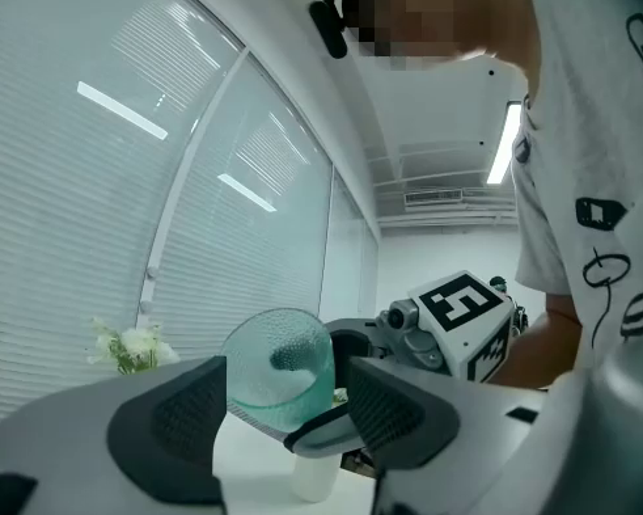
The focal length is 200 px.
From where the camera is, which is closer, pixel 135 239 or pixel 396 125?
pixel 135 239

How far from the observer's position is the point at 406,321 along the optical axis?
0.156 m

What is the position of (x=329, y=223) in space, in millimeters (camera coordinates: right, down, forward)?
(63, -266, 1542)

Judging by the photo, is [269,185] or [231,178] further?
[269,185]

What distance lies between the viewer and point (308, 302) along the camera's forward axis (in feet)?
4.007

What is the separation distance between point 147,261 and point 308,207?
0.988 meters

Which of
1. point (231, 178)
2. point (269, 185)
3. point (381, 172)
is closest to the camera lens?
point (231, 178)

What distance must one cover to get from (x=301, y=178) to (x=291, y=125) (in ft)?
1.154

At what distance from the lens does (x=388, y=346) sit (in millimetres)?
163

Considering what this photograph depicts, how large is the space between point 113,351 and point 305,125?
60.96 inches

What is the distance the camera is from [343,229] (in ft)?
6.041

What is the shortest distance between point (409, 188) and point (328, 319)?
2884 millimetres

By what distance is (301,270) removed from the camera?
1161mm

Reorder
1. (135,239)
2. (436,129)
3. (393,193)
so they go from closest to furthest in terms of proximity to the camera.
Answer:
(135,239) < (436,129) < (393,193)

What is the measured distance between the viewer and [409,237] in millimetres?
3598

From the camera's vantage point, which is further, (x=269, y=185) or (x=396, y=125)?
(x=396, y=125)

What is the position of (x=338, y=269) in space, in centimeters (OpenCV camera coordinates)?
(14.7, 10.0, 169.7)

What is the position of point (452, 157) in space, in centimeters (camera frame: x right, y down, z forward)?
(197.1, -147.5, 260.2)

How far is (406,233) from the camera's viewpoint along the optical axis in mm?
3647

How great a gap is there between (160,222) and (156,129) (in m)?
0.308

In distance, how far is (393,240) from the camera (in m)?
3.665

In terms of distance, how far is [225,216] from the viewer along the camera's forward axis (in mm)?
690

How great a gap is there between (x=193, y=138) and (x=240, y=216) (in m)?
0.346
